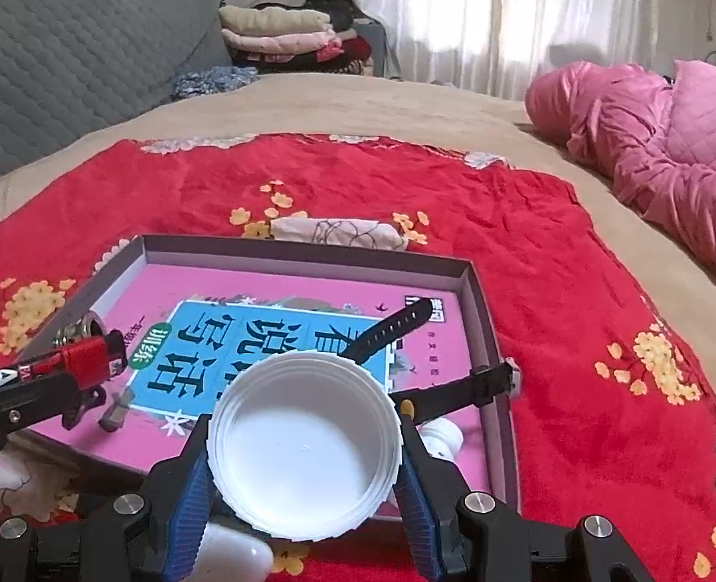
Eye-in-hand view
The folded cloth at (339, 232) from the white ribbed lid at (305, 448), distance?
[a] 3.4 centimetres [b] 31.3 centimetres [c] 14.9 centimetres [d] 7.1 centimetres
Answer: b
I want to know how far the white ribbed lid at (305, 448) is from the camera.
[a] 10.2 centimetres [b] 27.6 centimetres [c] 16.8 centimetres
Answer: a
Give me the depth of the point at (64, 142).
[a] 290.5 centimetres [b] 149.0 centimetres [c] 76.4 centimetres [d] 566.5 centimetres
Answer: c
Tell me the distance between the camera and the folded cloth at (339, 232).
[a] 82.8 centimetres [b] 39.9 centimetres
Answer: b
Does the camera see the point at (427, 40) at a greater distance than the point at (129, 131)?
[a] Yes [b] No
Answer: a
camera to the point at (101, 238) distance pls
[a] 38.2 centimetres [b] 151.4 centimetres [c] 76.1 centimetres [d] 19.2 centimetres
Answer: a
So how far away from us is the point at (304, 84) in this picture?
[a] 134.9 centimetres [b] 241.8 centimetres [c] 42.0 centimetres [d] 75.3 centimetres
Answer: a
